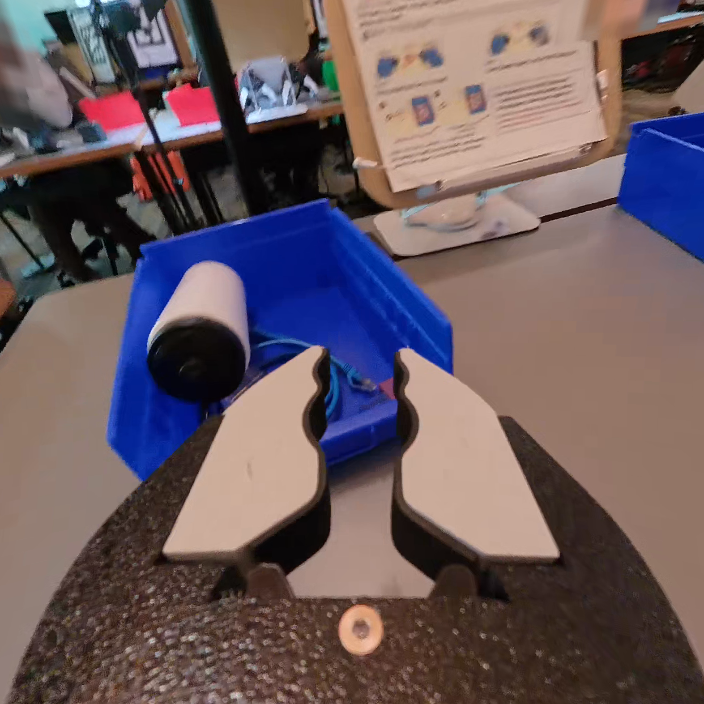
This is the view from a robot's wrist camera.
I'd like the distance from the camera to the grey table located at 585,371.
31.8 centimetres, roughly.
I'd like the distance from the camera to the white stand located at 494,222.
55.6 centimetres, roughly.
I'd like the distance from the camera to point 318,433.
10.4 centimetres, roughly.
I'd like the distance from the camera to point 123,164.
156.8 centimetres, roughly.
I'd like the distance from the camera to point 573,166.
46.3 centimetres, roughly.
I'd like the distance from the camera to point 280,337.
40.3 centimetres, roughly.
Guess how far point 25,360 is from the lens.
Roughly 45.6 centimetres.
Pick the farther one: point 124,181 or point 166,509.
Point 124,181.
